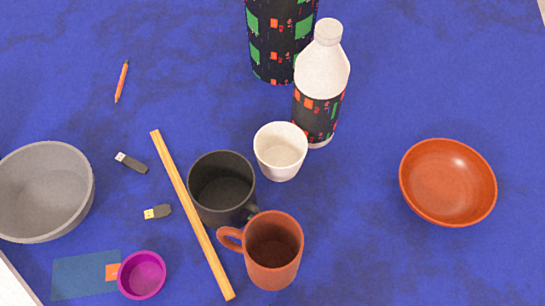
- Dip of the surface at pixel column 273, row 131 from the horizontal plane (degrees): 83
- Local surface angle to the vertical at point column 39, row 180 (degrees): 88
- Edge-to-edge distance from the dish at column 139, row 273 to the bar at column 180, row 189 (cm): 5.1
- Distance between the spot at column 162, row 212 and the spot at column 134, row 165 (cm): 8.3
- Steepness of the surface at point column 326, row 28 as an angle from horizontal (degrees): 0
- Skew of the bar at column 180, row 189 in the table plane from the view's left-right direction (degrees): 62
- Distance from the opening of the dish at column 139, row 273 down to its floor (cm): 2.1
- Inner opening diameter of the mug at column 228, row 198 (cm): 7.9
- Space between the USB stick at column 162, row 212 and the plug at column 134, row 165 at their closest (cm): 5.2
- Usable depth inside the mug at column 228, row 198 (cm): 7.7
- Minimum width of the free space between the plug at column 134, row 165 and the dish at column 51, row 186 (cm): 4.1
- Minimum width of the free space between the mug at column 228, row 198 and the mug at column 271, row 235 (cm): 0.7
